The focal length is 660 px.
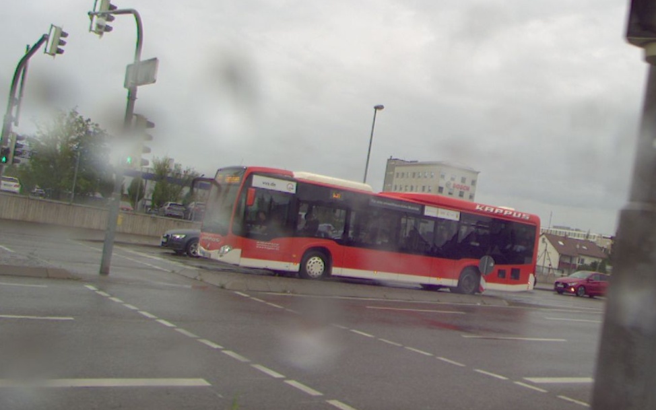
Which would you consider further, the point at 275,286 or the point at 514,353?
the point at 275,286

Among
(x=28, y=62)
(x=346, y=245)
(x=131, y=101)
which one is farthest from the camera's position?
(x=28, y=62)

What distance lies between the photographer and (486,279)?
67.3 feet

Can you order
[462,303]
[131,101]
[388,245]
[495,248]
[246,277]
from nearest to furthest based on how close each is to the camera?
[131,101]
[246,277]
[462,303]
[388,245]
[495,248]

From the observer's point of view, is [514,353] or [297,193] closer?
[514,353]

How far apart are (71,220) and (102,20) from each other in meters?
13.7

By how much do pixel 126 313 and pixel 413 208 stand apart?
1277 cm

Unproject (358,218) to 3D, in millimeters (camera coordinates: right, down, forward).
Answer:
(1115, 464, 23116)

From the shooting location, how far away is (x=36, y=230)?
1038 inches

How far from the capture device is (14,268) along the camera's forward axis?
41.4 ft

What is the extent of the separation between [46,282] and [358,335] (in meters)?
5.60

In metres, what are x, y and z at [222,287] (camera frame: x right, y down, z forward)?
(-2.23, 1.74, 14.99)

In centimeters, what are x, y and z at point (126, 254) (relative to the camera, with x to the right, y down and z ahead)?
(-612, 152, 2184)

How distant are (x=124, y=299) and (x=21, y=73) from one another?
16864 millimetres

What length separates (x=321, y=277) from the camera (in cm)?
1970

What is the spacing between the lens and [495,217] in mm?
22954

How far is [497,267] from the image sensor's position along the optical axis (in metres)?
23.1

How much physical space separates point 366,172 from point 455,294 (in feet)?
52.4

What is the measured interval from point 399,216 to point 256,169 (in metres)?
4.94

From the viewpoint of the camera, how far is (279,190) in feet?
62.5

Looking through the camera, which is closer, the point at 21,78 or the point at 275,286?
the point at 275,286

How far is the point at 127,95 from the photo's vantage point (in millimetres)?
14761

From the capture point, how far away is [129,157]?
48.3 feet
